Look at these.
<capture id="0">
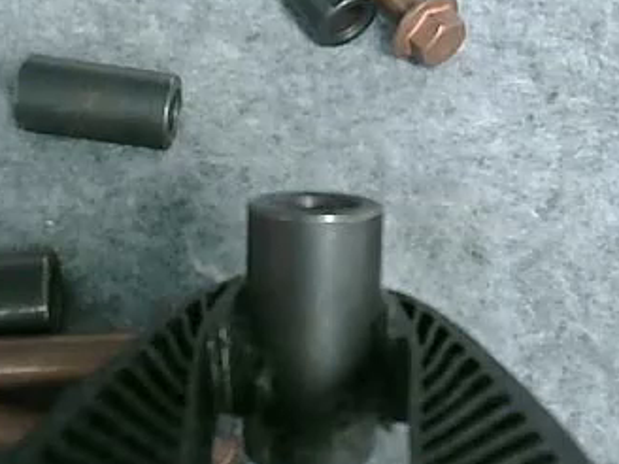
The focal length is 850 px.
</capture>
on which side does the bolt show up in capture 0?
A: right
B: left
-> A
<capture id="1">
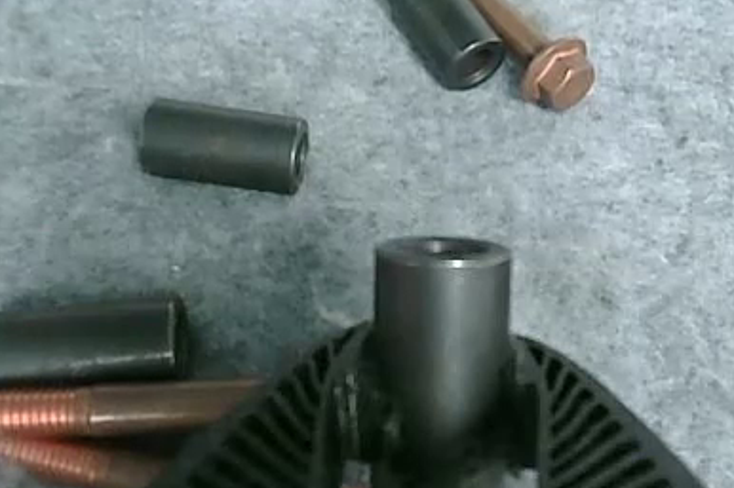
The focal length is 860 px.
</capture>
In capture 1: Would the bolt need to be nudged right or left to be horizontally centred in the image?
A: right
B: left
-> B
